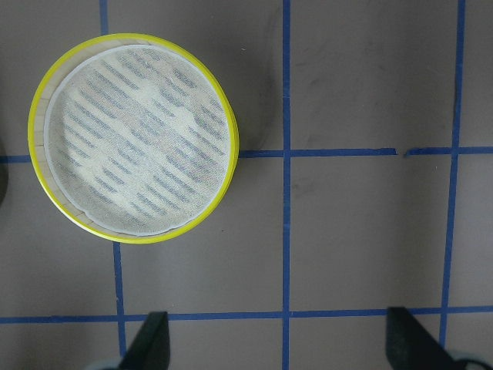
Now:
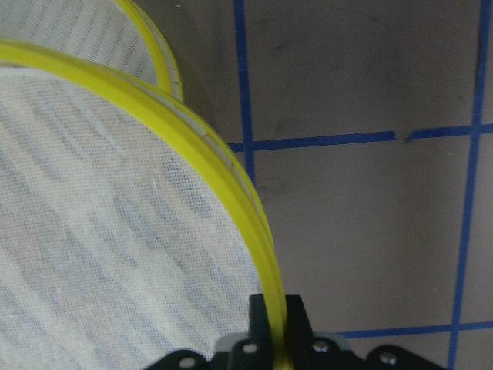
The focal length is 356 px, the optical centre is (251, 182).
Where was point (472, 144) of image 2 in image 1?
[453, 161]
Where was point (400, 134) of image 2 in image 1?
[399, 151]
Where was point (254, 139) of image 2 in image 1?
[291, 148]
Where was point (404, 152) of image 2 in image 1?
[403, 164]
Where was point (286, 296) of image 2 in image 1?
on the gripper
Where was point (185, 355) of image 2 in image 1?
on the gripper
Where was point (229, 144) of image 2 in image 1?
[273, 151]
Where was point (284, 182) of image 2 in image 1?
[312, 182]
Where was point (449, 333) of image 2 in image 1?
[439, 315]
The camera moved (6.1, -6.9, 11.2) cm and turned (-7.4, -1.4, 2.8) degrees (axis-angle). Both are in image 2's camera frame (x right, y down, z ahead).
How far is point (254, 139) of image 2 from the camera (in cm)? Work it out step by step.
Same point in image 1: (291, 148)
Lens distortion: small
Corrected for the turn = (291, 148) rotated by (7.4, 1.4, -2.8) degrees = (298, 98)
Disparity in x = 298 − 254 = 44 px
Pixels from centre = 298 − 251 = 47 px
Depth = (focal length × move right − pixels from centre × move ahead) / disparity = (356 × 6.1 − 47 × 11.2) / 44 = (2171.6 − 526.4) / 44 = 1645.2 / 44 = 37.4 cm
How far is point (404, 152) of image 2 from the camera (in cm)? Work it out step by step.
Same point in image 1: (403, 164)
Lens distortion: small
Corrected for the turn = (403, 164) rotated by (7.4, 1.4, -2.8) degrees = (414, 109)
Disparity in y = 109 − 152 = -43 px
Pixels from centre = 109 − 182 = -73 px
Depth = (focal length × move down − pixels from centre × move ahead) / disparity = (356 × (-6.9) − (-73) × 11.2) / (-43) = (-2456.4 − (-817.6)) / (-43) = -1638.8 / (-43) = 38.1 cm
